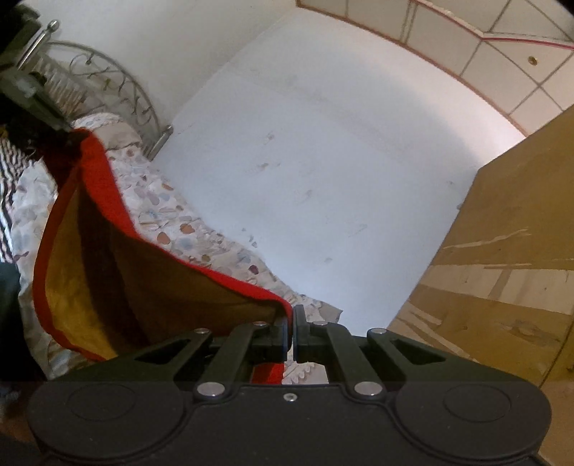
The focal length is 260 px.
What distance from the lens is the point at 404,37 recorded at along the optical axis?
1758mm

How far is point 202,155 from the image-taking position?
1955mm

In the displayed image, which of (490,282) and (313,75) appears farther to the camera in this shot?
(313,75)

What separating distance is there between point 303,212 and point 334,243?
30.1cm

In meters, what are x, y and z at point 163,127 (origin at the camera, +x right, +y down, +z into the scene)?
(-1.071, -1.005, 1.924)

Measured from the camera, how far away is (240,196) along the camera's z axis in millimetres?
1886

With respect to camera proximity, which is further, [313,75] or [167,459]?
[313,75]

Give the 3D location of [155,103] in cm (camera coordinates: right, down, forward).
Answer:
(-104.4, -111.1, 167.2)

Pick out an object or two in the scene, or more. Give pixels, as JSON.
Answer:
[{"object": "garment", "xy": [108, 272]}]

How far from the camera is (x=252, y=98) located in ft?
6.41

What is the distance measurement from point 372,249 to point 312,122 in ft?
3.40

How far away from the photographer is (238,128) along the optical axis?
193.9cm

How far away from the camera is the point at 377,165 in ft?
5.87

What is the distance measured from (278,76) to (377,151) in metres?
1.06

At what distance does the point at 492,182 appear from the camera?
1305 mm

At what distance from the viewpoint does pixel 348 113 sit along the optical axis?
6.062 feet

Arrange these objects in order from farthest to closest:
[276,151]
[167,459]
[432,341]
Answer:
[276,151]
[432,341]
[167,459]

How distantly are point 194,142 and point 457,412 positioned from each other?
7.459ft
